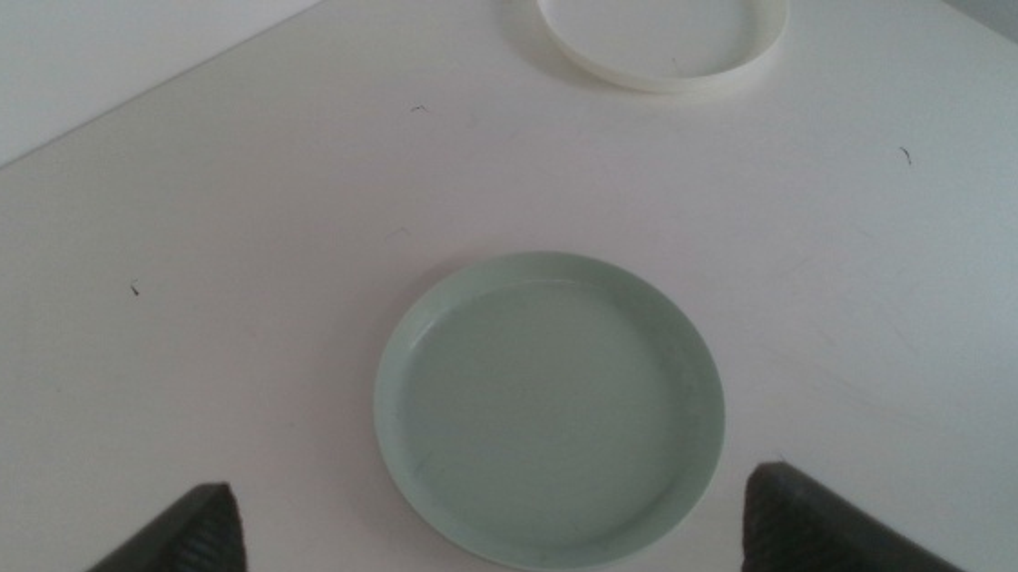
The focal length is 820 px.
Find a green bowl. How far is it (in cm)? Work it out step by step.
Location: (548, 402)
Edges: (374, 412), (723, 412)
Apparent size = 723 − 374 = 349 px
Real size ≈ 19.4 cm
Distance = focal length × real size / apparent size = 820 × 19.4 / 349 = 45.6 cm
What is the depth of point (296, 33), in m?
0.655
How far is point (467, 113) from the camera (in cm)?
61.4
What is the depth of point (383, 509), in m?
0.439
